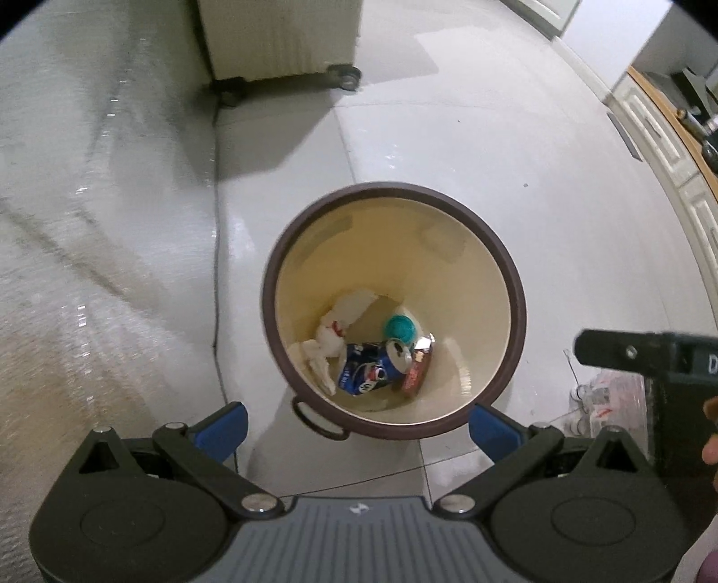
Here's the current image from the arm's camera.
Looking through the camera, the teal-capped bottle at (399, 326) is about fifty-five centimetres away.
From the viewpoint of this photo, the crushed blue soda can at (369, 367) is forty-seven centimetres away.
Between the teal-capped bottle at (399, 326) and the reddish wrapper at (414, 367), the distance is nine centimetres.
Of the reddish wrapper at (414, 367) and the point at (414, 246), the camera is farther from the reddish wrapper at (414, 367).
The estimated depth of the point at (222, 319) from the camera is fifty-four centimetres.
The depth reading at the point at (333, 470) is fifty centimetres.
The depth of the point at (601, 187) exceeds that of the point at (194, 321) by thirty-one centimetres.
